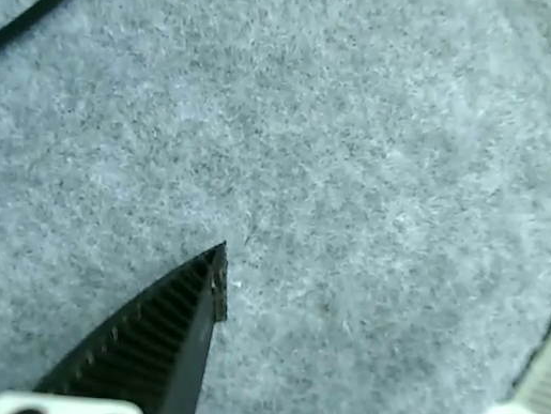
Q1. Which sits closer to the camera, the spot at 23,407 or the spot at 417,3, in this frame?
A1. The spot at 23,407.

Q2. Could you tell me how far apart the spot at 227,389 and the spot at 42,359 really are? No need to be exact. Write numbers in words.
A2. Five centimetres.

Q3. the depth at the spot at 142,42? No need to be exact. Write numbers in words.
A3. Twelve centimetres.

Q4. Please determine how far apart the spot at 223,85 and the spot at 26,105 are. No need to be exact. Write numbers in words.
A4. Five centimetres.

